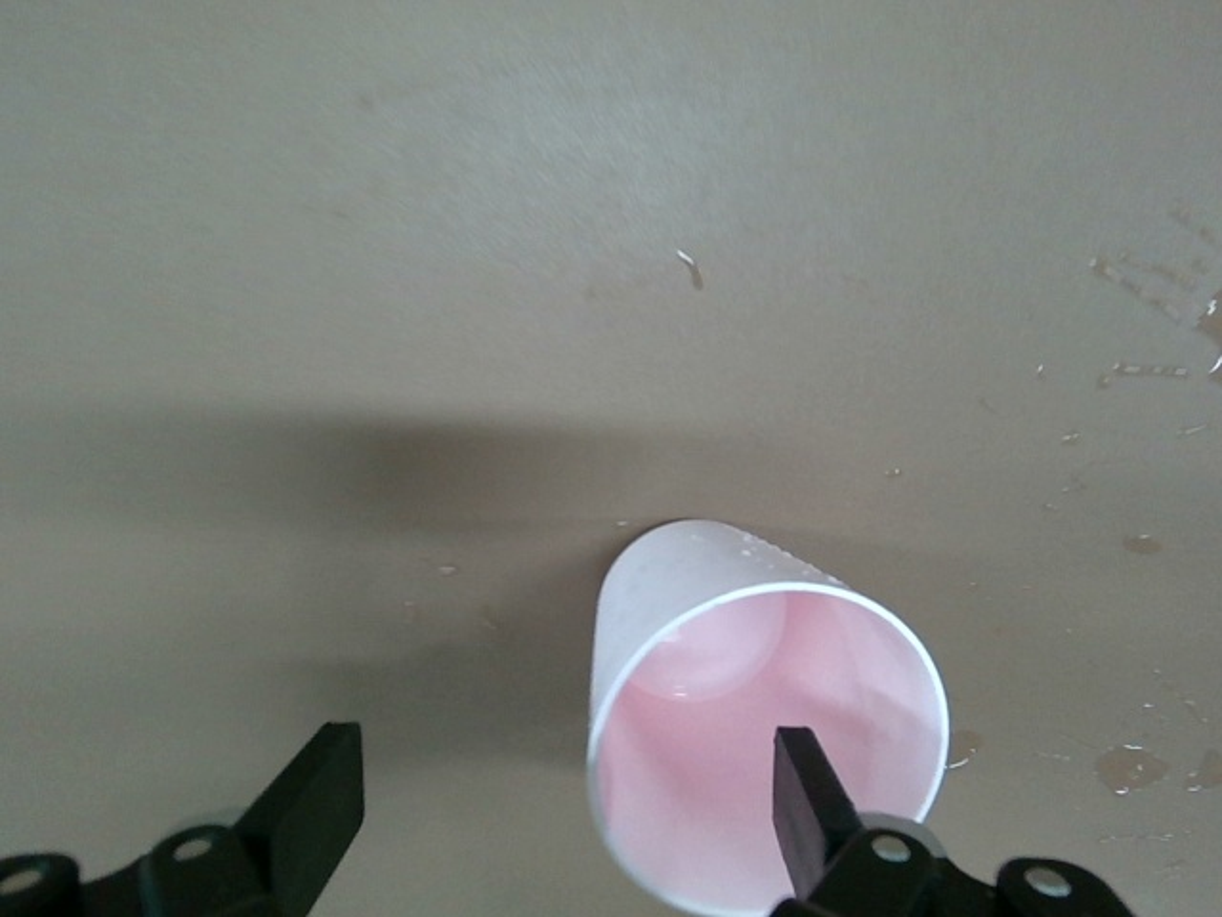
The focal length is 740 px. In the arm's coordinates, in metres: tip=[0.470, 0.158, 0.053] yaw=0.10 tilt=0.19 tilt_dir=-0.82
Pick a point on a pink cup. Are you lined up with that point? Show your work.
Pink cup: pixel (736, 734)
Where the gripper would land: (559, 625)
Gap right in the picture ≈ 0.049 m
Gap up in the picture ≈ -0.026 m
Picture right, in the arm's axes = (cos(yaw), sin(yaw)) = (cos(0.10), sin(0.10)) = (0.995, 0.100)
Picture up, in the arm's axes = (-sin(yaw), cos(yaw)) = (-0.100, 0.995)
Move = gap right · picture right + gap up · picture up = 0.049 · (0.995, 0.100) + (-0.026) · (-0.100, 0.995) = (0.051, -0.021) m
Goal = tip + move = (0.470, 0.158) + (0.051, -0.021) = (0.521, 0.137) m
Distance to move = √(0.051² + (-0.021)²) = 0.055 m
Lined up (within 0.02 m)? 0.055 ≥ 0.02, so no
